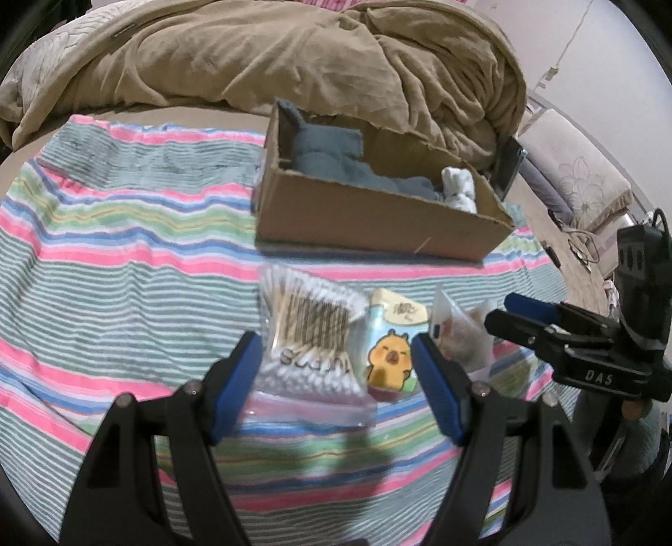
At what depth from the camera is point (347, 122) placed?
0.231 meters

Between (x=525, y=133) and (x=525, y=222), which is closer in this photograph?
(x=525, y=222)

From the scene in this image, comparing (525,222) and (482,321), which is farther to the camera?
(525,222)

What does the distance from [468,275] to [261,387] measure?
0.767 feet

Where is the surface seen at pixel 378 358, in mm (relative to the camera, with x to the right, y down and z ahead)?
(27, 53, 150)

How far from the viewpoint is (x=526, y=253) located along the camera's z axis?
36.7 cm

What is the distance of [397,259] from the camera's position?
0.229 m

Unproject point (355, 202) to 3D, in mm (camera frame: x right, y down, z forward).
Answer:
(14, -46, 165)

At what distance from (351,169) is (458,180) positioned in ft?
0.407

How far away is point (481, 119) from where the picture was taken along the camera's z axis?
1.512 ft

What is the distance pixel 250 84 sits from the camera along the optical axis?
31.5 centimetres

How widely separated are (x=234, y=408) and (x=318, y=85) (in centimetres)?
44.5

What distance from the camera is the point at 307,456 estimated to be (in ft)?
0.435

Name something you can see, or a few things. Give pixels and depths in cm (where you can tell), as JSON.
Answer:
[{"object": "yellow cartoon animal", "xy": [393, 340], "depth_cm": 15.6}, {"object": "clear snack bag", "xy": [462, 336]}, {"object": "cardboard box", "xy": [378, 219], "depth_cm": 18.4}, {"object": "rumpled tan duvet", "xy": [273, 63], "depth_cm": 29.8}]

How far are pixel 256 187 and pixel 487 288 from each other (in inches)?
10.17

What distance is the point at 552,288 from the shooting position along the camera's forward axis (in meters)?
0.332

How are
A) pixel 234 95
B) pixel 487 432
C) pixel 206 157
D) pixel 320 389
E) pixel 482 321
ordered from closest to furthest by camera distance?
pixel 487 432 → pixel 320 389 → pixel 482 321 → pixel 206 157 → pixel 234 95

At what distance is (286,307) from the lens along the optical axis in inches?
5.26
